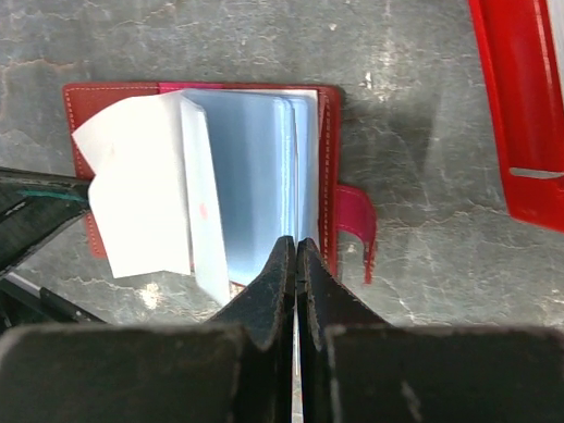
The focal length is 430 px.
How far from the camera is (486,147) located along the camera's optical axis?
15.4 cm

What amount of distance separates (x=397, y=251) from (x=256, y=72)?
10.3 cm

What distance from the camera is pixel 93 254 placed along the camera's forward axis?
30.7 cm

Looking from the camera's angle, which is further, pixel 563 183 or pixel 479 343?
pixel 563 183

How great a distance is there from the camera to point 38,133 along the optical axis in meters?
0.297

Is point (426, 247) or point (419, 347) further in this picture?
point (426, 247)

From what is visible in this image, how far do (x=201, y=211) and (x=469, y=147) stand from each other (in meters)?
0.118

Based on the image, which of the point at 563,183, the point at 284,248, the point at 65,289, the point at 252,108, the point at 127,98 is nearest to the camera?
the point at 563,183

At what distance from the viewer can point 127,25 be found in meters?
0.226

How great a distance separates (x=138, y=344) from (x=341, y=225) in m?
0.161

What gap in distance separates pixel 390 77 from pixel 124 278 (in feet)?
0.731

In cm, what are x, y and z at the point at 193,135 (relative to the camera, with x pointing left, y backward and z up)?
(3.8, -18.6, 3.3)

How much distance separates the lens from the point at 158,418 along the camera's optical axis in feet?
0.102

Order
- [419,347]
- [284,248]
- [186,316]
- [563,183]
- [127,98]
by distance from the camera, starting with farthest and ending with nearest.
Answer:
[186,316]
[127,98]
[284,248]
[563,183]
[419,347]

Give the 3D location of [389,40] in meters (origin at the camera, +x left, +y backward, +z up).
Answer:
(-0.041, -0.160, 0.066)

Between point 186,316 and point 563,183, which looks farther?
point 186,316

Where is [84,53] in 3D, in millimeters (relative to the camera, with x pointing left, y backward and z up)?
(115, -250, 92)

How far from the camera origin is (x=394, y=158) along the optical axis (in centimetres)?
17.3

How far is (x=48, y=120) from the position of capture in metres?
0.287

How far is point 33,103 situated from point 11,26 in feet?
0.162

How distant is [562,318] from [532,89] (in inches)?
3.90

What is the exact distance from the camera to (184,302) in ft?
0.889

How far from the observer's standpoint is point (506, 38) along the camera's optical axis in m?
0.109
